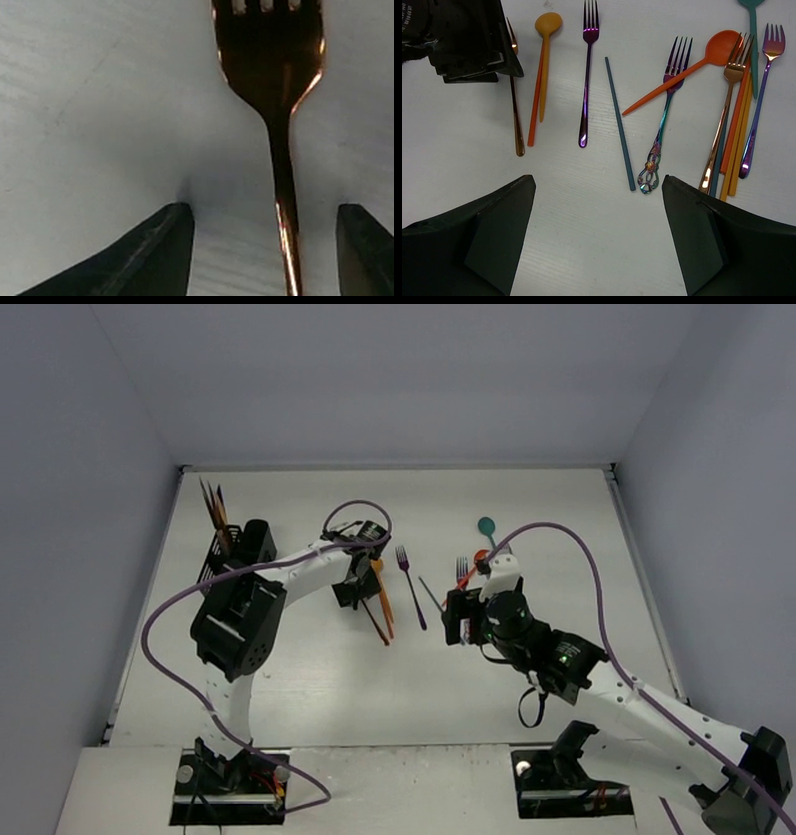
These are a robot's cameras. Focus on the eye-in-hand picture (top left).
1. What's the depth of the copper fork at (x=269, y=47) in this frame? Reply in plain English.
In camera coordinates, the copper fork at (x=269, y=47) has a depth of 0.128 meters.
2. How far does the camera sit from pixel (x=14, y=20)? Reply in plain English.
The camera is separated from pixel (x=14, y=20) by 0.132 meters.
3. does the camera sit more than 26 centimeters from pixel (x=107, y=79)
No.
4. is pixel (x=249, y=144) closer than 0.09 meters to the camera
No.
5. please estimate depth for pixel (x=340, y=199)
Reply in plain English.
Pixel (x=340, y=199) lies at roughly 0.146 meters from the camera.
